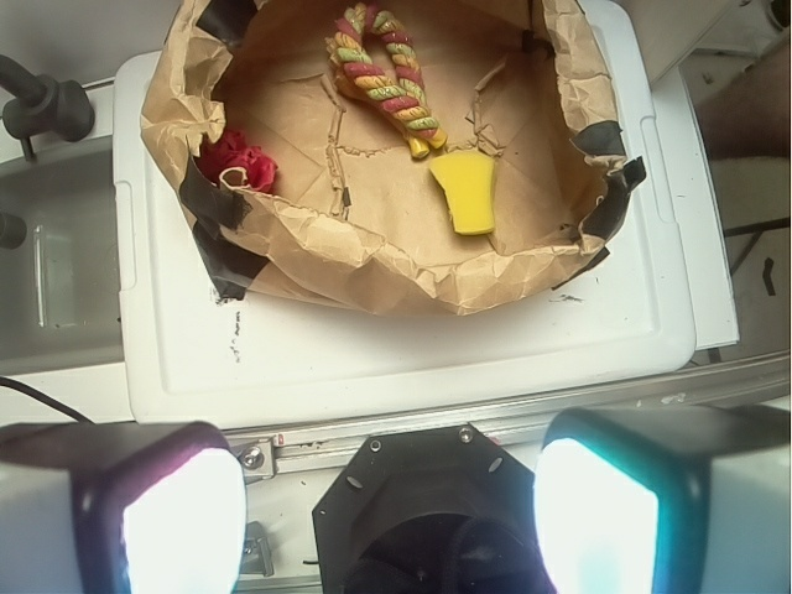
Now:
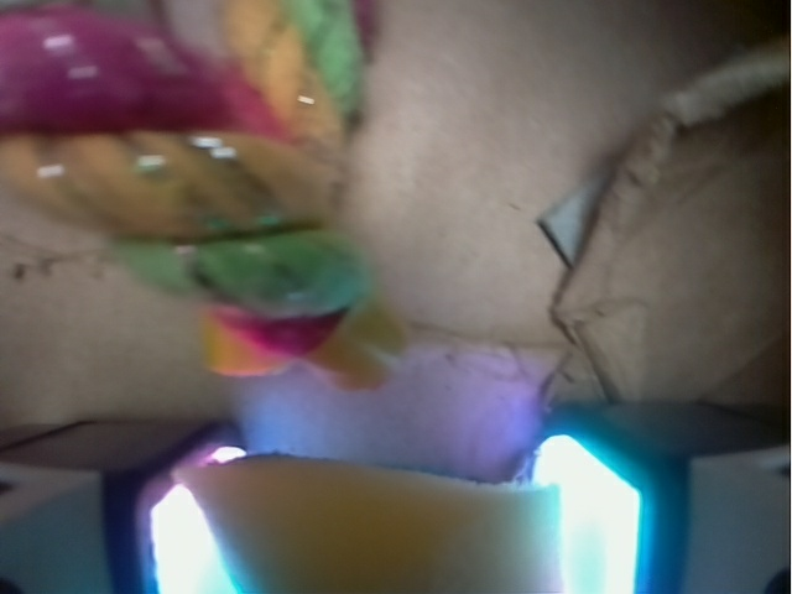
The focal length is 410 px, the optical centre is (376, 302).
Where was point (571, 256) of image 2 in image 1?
[473, 125]
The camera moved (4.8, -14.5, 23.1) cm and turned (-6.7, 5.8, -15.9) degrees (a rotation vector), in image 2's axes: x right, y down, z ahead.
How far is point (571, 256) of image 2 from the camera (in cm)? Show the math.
Match in image 1: (473, 125)
Lens distortion: small
Without the rotation = (473, 125) rotated by (6.7, -5.8, 15.9) degrees = (487, 100)
Disparity in y = 100 - 256 = -156 px
Pixels from centre = 100 - 302 = -202 px
Depth = (focal length * move down - pixels from centre * move ahead) / disparity = (410 * (-14.5) - (-202) * 23.1) / (-156) = (-5945 - (-4666.2)) / (-156) = -1278.8 / (-156) = 8.2 cm
